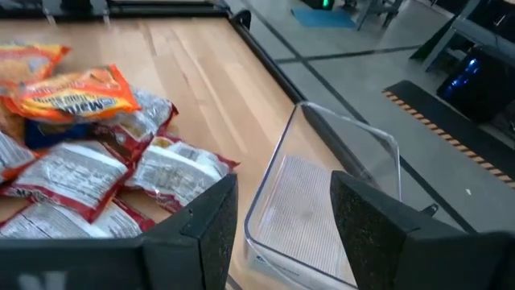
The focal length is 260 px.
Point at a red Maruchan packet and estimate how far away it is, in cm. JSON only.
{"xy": [179, 169], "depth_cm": 33.7}
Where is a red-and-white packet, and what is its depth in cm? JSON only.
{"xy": [127, 131], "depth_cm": 36.9}
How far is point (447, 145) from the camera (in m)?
2.010
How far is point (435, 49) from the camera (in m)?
2.753
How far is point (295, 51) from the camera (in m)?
2.576
